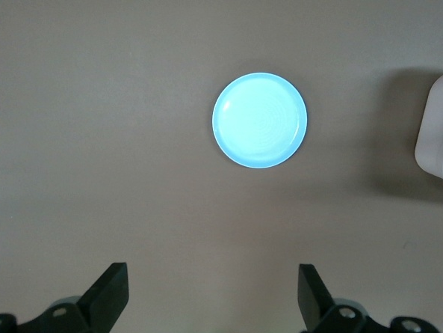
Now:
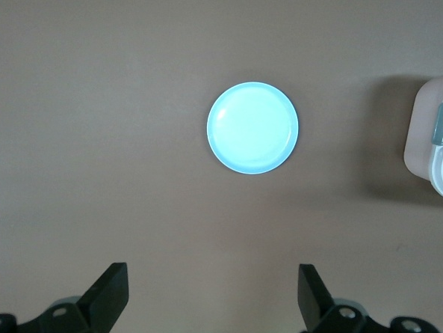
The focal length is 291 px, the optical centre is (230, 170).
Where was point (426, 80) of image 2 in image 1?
[441, 73]
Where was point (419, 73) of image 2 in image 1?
[434, 66]
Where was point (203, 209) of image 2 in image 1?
[207, 203]
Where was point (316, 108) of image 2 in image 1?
[325, 100]
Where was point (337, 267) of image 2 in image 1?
[342, 264]
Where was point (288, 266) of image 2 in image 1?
[292, 262]
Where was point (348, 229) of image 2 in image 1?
[355, 226]
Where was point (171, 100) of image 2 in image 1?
[175, 90]
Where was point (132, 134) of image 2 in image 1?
[134, 125]
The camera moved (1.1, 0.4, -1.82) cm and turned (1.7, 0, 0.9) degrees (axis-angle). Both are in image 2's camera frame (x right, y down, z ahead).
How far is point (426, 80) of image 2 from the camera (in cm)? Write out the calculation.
Match in image 1: (441, 73)
Lens distortion: small
With the camera's turn undone = (441, 73) rotated by (-1.7, 0, -0.9) degrees = (438, 79)
Shift in x = 438 - 426 = 12 px
Pixels from centre = 438 - 230 = 208 px
Depth = (focal length * move right - pixels from centre * move ahead) / shift = (291 * 1.1 - 208 * (-1.82)) / 12 = (320.1 - (-378.56)) / 12 = 698.66 / 12 = 58.2 cm
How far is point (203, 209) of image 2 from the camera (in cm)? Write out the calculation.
Match in image 1: (207, 203)
Lens distortion: small
With the camera's turn undone = (207, 203) rotated by (-1.7, 0, -0.9) degrees = (208, 212)
Shift in x = 208 - 203 = 5 px, too small to triangulate
Estimated depth: about 64.2 cm
